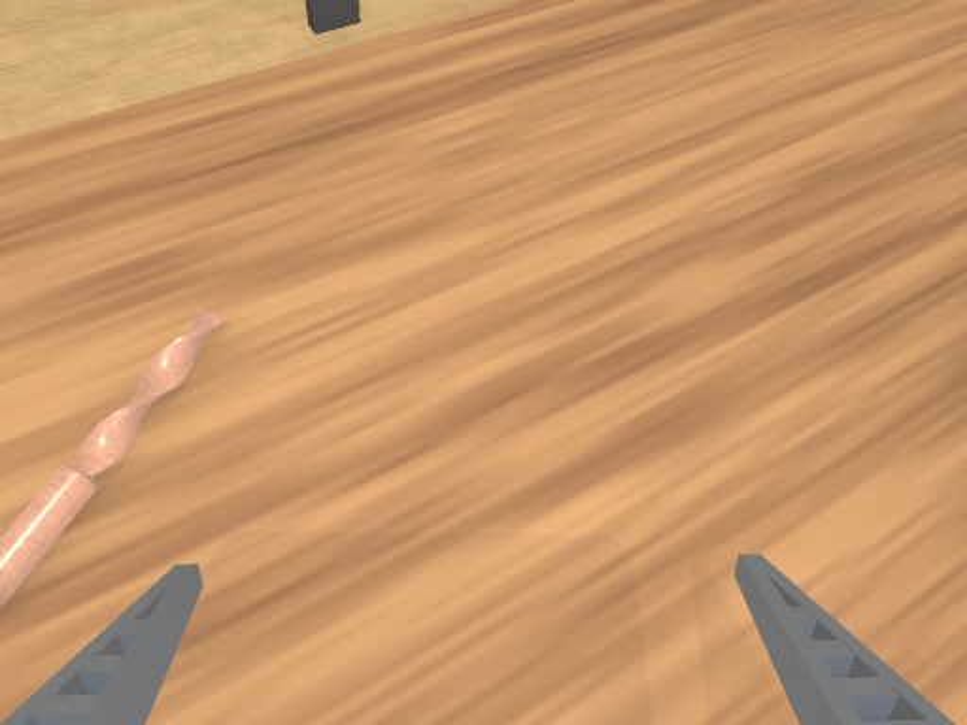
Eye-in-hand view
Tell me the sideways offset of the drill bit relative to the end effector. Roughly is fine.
63 mm to the left
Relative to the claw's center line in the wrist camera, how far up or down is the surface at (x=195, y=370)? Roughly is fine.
15 mm up
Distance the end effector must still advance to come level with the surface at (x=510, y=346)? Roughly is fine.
48 mm
